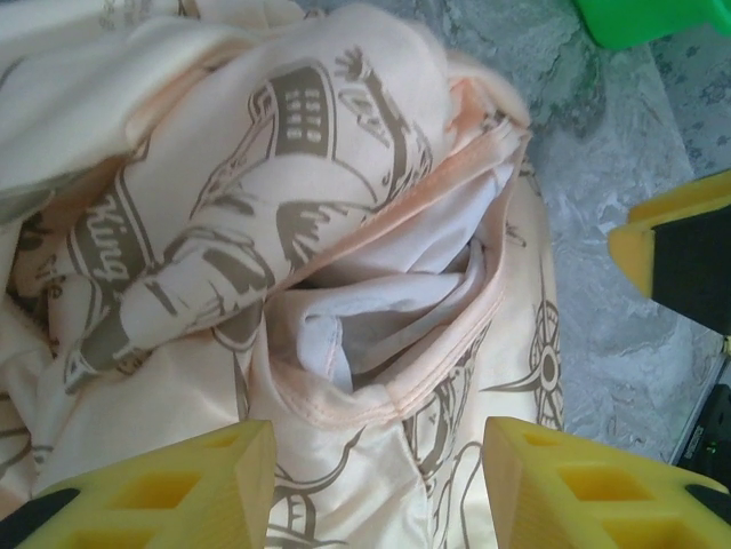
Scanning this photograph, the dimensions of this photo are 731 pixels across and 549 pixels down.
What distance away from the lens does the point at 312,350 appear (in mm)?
138

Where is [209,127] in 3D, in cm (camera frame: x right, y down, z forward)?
(-4.7, -4.3, 13.0)

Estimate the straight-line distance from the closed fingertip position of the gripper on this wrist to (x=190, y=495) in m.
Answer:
0.041

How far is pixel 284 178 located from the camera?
0.119m

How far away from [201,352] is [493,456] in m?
0.083

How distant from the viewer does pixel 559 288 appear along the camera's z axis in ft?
1.070

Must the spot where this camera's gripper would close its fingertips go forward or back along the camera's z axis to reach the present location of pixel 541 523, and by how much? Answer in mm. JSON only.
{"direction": "back", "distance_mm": 30}

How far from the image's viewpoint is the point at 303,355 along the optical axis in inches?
5.34

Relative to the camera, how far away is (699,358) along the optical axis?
454 millimetres

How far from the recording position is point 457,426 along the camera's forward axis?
7.22 inches

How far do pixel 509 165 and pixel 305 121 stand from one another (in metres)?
0.087

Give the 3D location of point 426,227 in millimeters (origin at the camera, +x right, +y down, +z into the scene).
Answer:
(21, -18, 170)

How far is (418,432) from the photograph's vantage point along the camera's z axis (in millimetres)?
166

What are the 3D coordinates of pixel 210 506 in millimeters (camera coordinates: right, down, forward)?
(-22, 32, 61)

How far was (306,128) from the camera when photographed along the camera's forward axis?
0.123 metres

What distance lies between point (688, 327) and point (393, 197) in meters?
0.443

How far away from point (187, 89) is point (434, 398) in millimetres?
137

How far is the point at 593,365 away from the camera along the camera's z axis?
0.339m

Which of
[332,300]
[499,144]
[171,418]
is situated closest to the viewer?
[171,418]

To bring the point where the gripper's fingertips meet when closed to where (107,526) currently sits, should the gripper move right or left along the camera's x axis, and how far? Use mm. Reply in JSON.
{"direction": "left", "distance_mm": 36}

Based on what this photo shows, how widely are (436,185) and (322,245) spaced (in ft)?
0.195

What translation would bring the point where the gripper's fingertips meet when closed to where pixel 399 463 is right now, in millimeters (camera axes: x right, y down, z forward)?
(9, 34, 71)

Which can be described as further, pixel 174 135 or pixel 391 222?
pixel 391 222

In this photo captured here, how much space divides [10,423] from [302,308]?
9.9 cm

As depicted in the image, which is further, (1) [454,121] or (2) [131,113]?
(1) [454,121]

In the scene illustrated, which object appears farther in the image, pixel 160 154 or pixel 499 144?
pixel 499 144

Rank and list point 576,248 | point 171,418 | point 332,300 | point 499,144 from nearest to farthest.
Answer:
1. point 171,418
2. point 332,300
3. point 499,144
4. point 576,248
